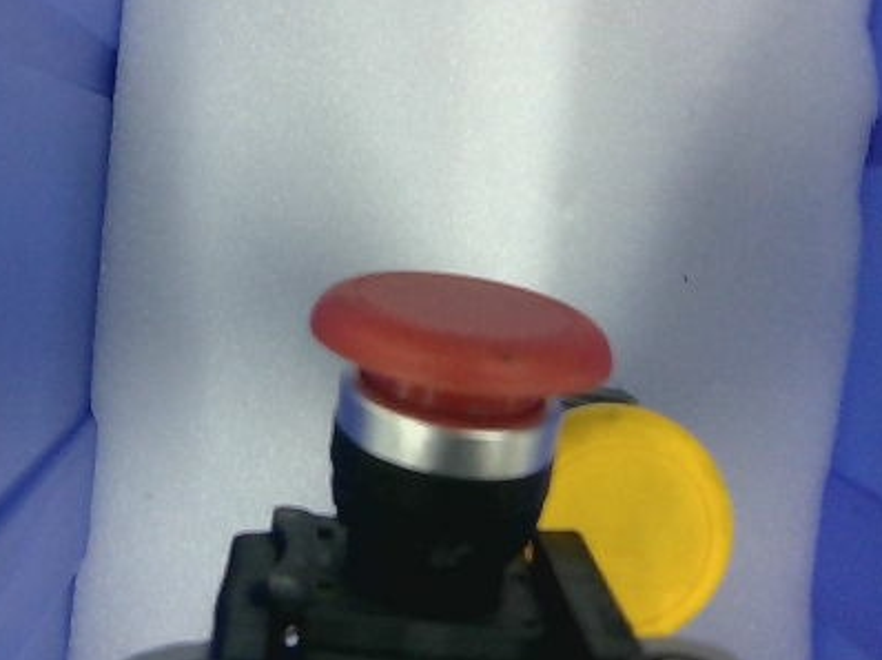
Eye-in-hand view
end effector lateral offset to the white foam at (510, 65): right by 2.9 centimetres
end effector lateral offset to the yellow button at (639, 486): right by 3.6 centimetres
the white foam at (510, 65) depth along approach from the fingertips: 8.3 centimetres
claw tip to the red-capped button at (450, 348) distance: 4.9 centimetres
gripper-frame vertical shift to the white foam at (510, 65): up by 8.4 centimetres
